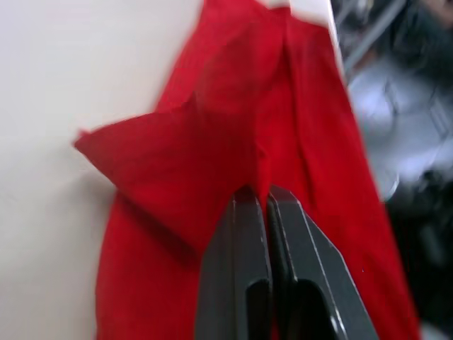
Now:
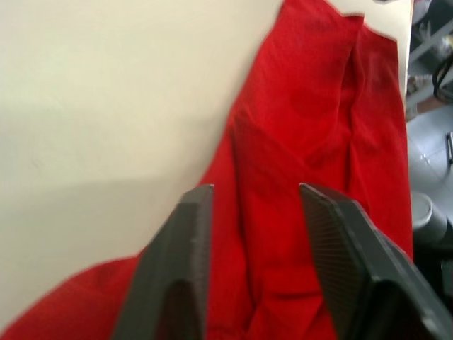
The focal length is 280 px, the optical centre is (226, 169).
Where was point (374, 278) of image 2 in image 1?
on the gripper
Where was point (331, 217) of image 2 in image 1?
on the gripper
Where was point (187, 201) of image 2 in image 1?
on the gripper
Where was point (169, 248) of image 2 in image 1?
on the gripper
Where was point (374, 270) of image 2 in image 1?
on the gripper
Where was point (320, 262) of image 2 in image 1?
on the gripper
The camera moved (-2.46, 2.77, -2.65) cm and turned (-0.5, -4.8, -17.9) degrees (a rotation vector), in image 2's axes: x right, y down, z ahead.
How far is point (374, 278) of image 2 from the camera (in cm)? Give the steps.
Match in image 1: it moves with the camera, so can't triangulate
Estimated depth ~ 5.7 cm
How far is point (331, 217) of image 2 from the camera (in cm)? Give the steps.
Match in image 1: it moves with the camera, so can't triangulate
Estimated depth ~ 7.0 cm
